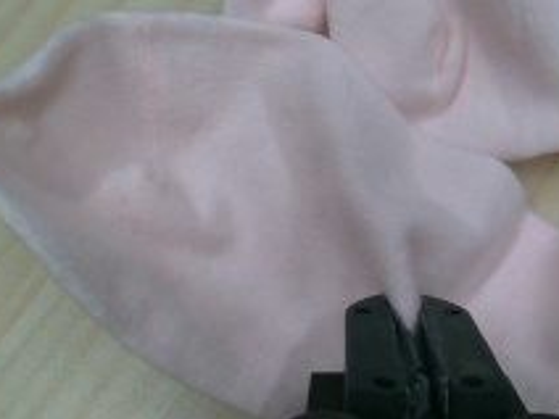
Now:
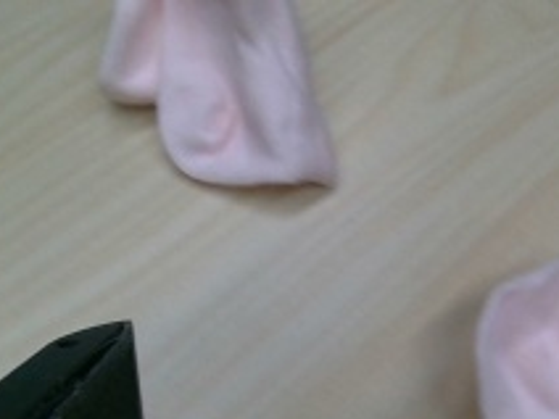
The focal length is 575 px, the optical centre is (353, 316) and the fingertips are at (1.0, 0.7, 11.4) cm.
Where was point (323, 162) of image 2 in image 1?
out of view
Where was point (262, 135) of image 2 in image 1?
[538, 65]
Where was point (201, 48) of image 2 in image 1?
out of view
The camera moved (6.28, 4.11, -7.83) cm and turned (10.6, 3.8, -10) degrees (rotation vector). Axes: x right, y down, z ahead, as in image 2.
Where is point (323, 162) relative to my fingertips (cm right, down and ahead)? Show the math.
Same point in image 1: out of view, so can't triangulate
Depth ≈ 20.4 cm
Right of the camera = (x - centre x) · depth / focal length = (323 - 353) · 20.4 / 575 = -1.1 cm
Down from the camera = (y - centre y) · depth / focal length = (162 - 316) · 20.4 / 575 = -5.5 cm
Offset = (right, down, depth) - fingertips = (-1.1, -5.5, 20.4) - (1.0, 0.7, 11.4) = (-2.1, -6.2, 9.0) cm
Between the fingers? no
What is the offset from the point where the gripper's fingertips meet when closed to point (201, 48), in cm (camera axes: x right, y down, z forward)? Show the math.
Same point in image 1: out of view, so can't triangulate
Depth ≈ 21.5 cm
Right of the camera = (x - centre x) · depth / focal length = (201 - 353) · 21.5 / 575 = -5.7 cm
Down from the camera = (y - centre y) · depth / focal length = (48 - 316) · 21.5 / 575 = -10.0 cm
Offset = (right, down, depth) - fingertips = (-5.7, -10.0, 21.5) - (1.0, 0.7, 11.4) = (-6.7, -10.7, 10.1) cm
Between the fingers? no
